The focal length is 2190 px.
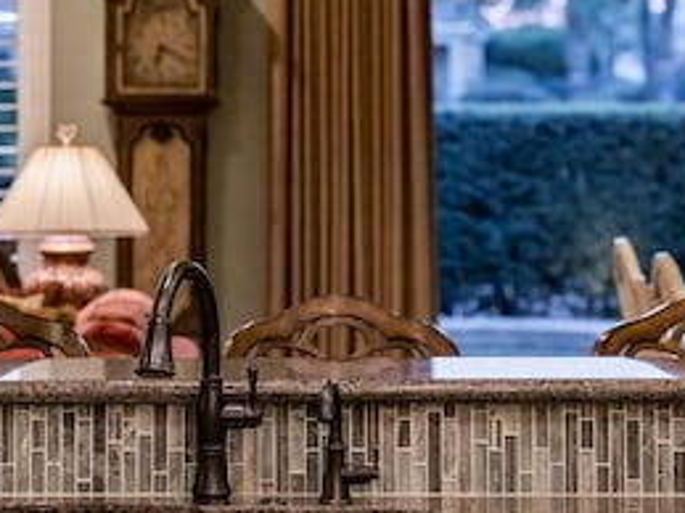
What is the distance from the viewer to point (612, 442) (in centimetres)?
327

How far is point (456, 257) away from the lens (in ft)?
32.0

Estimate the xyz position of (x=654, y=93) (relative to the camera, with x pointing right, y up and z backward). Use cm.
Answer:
(136, 71, -966)

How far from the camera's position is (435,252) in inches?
326

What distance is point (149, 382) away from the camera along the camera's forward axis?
10.8ft

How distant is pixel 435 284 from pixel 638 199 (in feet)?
5.65

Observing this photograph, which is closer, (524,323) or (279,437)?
(279,437)

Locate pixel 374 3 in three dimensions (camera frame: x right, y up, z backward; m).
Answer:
(0.12, 0.94, -8.21)

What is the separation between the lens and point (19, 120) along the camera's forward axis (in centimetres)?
818

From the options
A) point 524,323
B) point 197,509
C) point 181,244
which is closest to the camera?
point 197,509

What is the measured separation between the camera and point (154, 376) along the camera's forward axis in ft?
10.6

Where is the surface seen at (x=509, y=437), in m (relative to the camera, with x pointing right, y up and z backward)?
(0.25, -0.27, -3.27)

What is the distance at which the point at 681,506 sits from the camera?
3192mm

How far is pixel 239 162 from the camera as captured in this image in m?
8.28

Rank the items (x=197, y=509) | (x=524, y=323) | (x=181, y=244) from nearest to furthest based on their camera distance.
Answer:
(x=197, y=509), (x=181, y=244), (x=524, y=323)

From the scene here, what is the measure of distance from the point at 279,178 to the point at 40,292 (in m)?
1.25

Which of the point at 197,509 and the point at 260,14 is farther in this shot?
the point at 260,14

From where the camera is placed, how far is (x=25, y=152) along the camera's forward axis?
8.17 metres

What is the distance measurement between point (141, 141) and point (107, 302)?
92.9 inches

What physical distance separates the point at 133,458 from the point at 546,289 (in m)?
6.59

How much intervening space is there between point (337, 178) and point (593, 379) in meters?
4.97

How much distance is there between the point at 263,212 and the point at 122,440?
5.07 m

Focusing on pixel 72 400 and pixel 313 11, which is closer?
pixel 72 400
